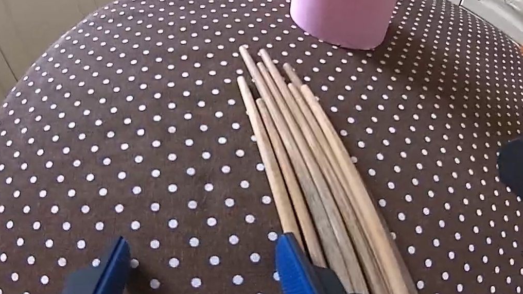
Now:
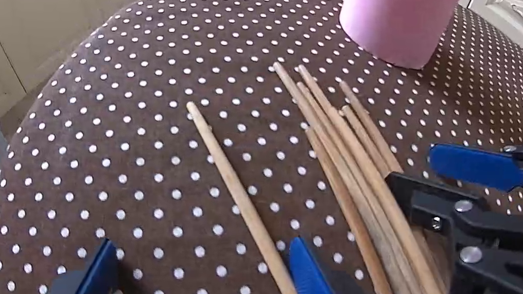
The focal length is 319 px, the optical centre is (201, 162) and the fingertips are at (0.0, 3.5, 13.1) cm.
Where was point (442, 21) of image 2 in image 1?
[387, 2]
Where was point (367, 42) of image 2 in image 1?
[311, 27]
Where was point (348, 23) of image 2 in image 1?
[294, 10]
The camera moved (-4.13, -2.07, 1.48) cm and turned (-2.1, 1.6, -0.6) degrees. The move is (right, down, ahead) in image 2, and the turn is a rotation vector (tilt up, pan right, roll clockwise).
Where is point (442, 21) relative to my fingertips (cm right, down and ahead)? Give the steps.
Same point in image 1: (387, 2)
Lens distortion: too large to triangulate
Estimated depth: about 15.0 cm
Right of the camera: about 15.9 cm
Down from the camera: about -9.3 cm
From the fingertips = (right, down, depth) - fingertips = (15.9, -9.3, 15.0) - (0.0, 3.5, 13.1) = (15.9, -12.8, 1.9) cm
Between the fingers? no
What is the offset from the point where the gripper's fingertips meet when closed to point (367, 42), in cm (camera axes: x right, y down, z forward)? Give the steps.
Same point in image 1: (311, 27)
Lens distortion: too large to triangulate
Estimated depth: about 18.9 cm
Right of the camera: about 11.6 cm
Down from the camera: about -8.3 cm
From the fingertips = (right, down, depth) - fingertips = (11.6, -8.3, 18.9) - (0.0, 3.5, 13.1) = (11.6, -11.8, 5.8) cm
Between the fingers? no
